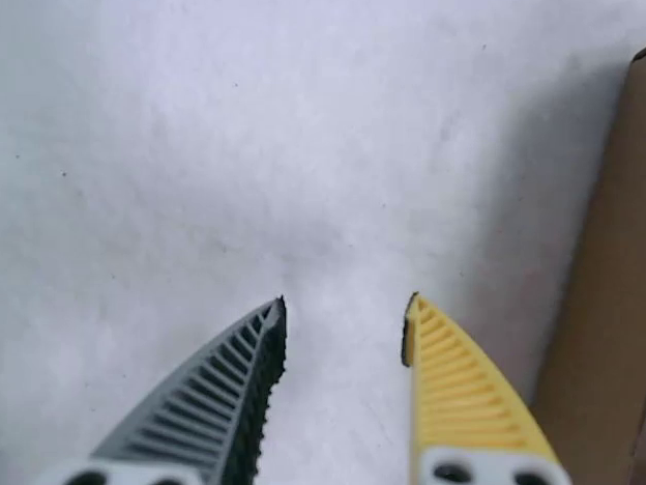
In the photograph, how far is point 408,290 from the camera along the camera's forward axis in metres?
0.15

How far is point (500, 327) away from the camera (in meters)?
0.15

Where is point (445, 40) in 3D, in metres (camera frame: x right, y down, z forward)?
(0.040, -0.065, 0.152)

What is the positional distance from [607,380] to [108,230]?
0.493 ft

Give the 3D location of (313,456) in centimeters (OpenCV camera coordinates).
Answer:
(-0.3, 7.0, 15.3)

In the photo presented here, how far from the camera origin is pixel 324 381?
0.15 meters

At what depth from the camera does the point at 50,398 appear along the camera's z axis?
0.505ft

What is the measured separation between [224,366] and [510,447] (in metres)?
0.06

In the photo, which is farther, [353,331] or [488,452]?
[353,331]

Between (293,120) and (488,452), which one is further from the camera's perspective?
(293,120)

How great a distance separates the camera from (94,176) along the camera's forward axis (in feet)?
0.50

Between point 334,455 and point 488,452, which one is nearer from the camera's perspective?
point 488,452

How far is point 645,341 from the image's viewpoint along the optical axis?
105mm

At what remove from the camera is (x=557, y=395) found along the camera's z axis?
5.46 inches

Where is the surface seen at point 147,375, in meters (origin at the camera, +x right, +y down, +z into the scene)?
(-0.058, 0.044, 0.154)

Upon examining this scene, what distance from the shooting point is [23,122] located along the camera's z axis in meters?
0.15

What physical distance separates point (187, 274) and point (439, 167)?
89mm

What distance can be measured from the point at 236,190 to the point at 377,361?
0.238 ft

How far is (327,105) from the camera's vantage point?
0.500 ft

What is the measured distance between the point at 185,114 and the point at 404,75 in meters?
0.07
